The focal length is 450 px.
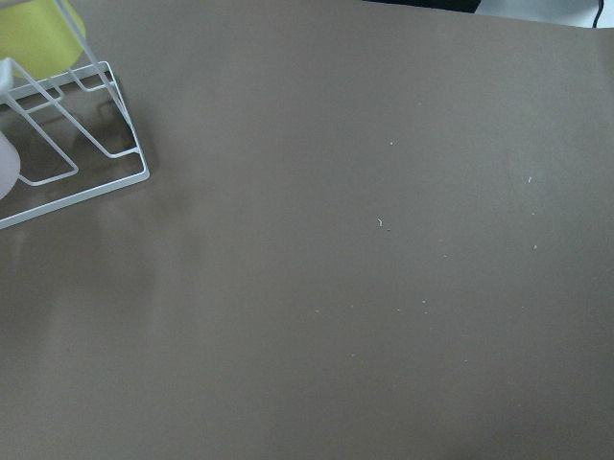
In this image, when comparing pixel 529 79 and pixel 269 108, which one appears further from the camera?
pixel 529 79

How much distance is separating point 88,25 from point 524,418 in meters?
0.57

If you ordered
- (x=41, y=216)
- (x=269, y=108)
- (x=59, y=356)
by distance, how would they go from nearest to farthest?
(x=59, y=356)
(x=41, y=216)
(x=269, y=108)

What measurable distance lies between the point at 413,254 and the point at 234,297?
0.566ft

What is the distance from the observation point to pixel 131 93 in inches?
17.64

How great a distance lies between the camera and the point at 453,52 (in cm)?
49.4

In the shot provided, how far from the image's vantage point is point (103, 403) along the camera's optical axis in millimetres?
366

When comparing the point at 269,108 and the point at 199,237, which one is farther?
the point at 269,108

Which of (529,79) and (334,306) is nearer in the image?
(334,306)

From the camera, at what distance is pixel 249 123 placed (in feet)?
1.48

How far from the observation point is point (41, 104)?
0.43 metres

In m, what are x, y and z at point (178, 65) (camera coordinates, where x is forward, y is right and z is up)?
(0.461, -0.133, 0.173)

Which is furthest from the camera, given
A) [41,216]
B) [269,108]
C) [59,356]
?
[269,108]

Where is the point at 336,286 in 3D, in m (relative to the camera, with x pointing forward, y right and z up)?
(0.410, 0.026, -0.049)

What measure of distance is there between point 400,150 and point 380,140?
23mm

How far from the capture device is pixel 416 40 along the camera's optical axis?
494 millimetres

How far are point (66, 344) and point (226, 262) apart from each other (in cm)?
15.0

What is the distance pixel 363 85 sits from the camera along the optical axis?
18.61 inches

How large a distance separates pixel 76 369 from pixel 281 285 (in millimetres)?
185

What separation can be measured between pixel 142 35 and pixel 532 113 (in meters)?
0.42

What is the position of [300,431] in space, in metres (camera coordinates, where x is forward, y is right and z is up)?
(0.372, -0.006, -0.166)

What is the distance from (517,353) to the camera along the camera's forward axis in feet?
1.33

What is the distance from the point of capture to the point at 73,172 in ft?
1.35
